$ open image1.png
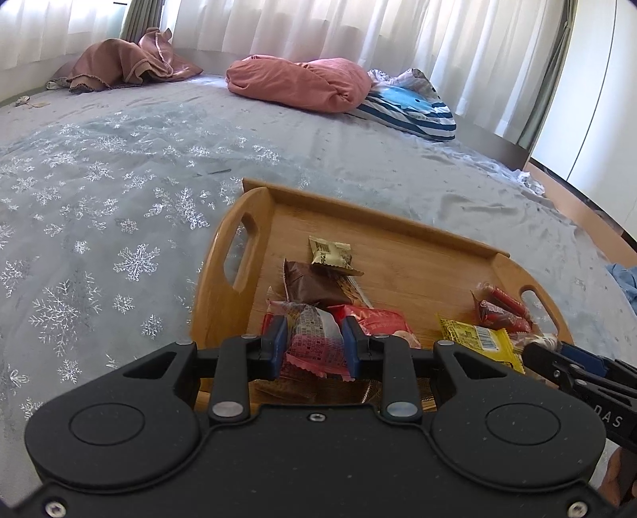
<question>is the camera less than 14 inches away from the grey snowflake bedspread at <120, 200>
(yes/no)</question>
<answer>Yes.</answer>
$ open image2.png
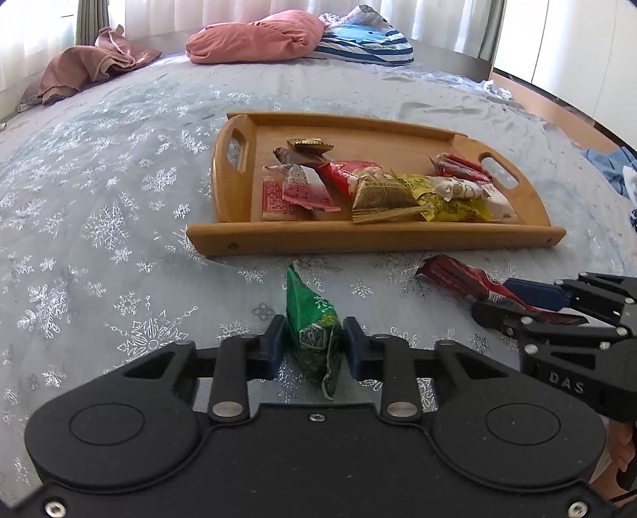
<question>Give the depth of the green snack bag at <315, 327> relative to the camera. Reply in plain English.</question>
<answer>The picture puts the green snack bag at <315, 327> at a depth of 4.9 inches.</answer>
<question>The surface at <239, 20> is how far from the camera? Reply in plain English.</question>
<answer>From the lens, the surface at <239, 20> is about 45.8 inches away.</answer>
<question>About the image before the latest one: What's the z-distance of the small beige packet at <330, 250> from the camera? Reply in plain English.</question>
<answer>The depth at the small beige packet at <330, 250> is 10.3 inches.</answer>
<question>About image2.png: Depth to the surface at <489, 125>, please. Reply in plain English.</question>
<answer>The distance between the camera and the surface at <489, 125> comes out to 23.9 inches.</answer>
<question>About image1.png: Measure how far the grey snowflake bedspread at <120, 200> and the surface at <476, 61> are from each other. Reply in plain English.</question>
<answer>Going straight from the grey snowflake bedspread at <120, 200> to the surface at <476, 61> covers 67.5 inches.</answer>
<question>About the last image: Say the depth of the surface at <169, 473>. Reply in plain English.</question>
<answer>The camera is separated from the surface at <169, 473> by 1.5 inches.</answer>
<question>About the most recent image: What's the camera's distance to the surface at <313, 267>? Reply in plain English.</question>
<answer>The surface at <313, 267> lies at roughly 8.1 inches from the camera.</answer>
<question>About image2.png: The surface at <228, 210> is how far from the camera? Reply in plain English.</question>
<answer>The distance between the lens and the surface at <228, 210> is 8.2 inches.</answer>
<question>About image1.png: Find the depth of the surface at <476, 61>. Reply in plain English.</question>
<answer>Along the camera's viewing axis, the surface at <476, 61> is 46.9 inches out.</answer>
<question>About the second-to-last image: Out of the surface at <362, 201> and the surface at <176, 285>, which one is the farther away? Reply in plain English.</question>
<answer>Of the surface at <362, 201> and the surface at <176, 285>, the one sitting further away is the surface at <362, 201>.</answer>
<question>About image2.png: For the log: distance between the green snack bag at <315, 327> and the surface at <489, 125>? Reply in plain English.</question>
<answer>Taking depth into account, the green snack bag at <315, 327> and the surface at <489, 125> are 28.8 inches apart.</answer>
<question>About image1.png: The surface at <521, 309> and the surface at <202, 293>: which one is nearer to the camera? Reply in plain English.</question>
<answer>Between the surface at <521, 309> and the surface at <202, 293>, the one that comes first in depth is the surface at <202, 293>.</answer>
